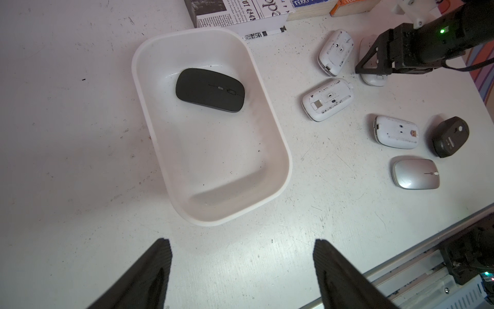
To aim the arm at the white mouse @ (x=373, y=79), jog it 0.270 meters to the right and 0.050 meters up.
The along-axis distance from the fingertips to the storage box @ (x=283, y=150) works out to 0.162 meters.
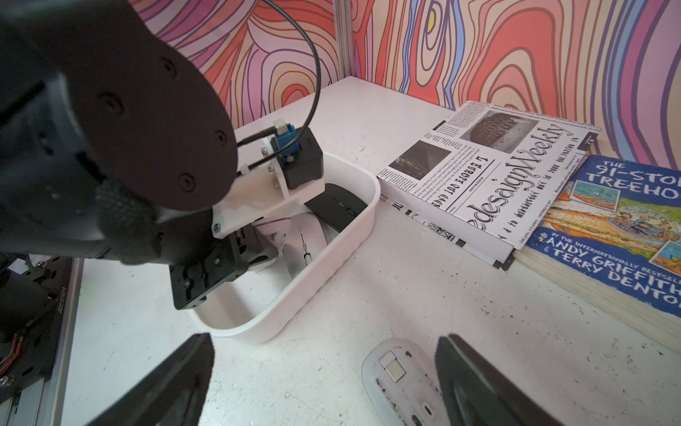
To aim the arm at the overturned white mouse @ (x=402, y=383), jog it 0.064 meters to the right and 0.133 meters down.
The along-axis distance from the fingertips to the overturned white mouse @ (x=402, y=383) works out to 0.064 meters.
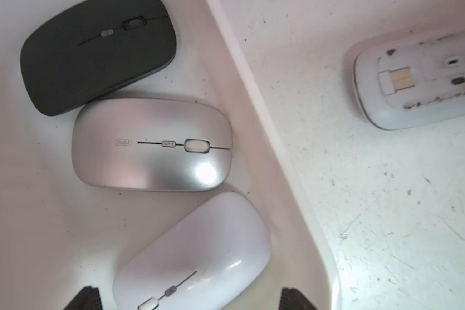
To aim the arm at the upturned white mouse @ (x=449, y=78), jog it 0.156 meters to the right and 0.067 meters up.
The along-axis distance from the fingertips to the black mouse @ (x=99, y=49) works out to 0.112 meters.
